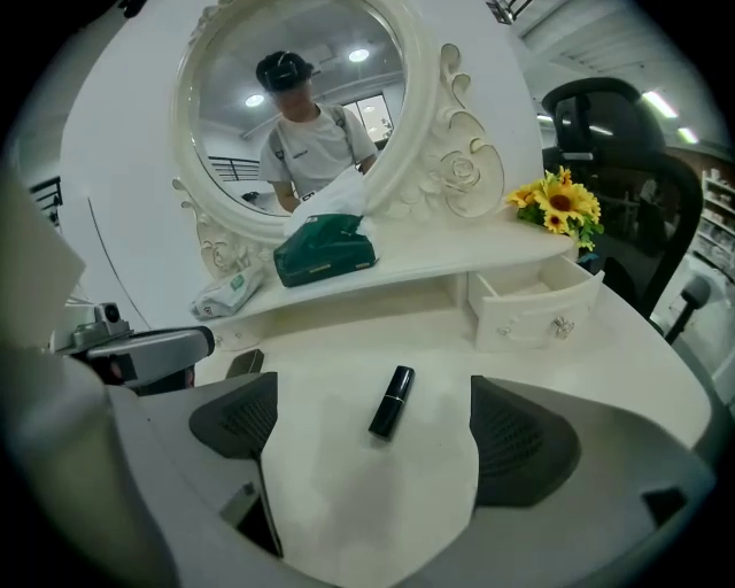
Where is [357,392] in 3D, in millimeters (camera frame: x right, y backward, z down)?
(-13, -186, 114)

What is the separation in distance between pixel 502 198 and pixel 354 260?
0.288 meters

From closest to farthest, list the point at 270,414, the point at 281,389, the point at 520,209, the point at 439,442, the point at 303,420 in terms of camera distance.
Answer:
1. the point at 270,414
2. the point at 439,442
3. the point at 303,420
4. the point at 281,389
5. the point at 520,209

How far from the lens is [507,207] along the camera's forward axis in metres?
0.245

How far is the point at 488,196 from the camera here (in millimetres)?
240

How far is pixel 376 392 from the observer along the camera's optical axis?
180 mm

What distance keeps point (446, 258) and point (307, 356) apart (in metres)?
0.247

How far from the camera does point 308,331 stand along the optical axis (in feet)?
1.027

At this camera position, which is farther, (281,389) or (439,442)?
(281,389)

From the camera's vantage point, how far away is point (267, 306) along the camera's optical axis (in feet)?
0.831

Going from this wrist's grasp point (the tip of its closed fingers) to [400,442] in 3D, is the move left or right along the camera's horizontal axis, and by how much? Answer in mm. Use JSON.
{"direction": "right", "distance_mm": 35}

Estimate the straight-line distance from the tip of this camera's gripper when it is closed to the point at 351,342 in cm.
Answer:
15.4

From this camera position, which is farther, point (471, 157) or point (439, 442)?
point (471, 157)

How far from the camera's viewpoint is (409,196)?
261 mm

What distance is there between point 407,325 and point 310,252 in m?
0.173

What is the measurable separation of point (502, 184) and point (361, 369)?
368 mm

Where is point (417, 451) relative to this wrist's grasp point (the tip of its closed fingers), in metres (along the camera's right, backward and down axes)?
(0.049, -0.010, 0.084)

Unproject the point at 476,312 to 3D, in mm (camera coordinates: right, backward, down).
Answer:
(143, -211, 26)

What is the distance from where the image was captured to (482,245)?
21.0 centimetres

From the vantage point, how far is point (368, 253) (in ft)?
0.744

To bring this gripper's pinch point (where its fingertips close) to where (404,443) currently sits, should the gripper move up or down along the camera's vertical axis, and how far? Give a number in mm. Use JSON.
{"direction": "down", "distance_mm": 82}

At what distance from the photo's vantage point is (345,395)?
18.5cm

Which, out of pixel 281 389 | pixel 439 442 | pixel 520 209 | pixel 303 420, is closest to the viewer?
pixel 439 442

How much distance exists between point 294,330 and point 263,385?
279 mm

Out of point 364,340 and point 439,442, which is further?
point 364,340

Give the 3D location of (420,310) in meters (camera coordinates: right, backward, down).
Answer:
(0.083, -0.274, 0.027)

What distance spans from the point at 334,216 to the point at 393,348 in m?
0.192
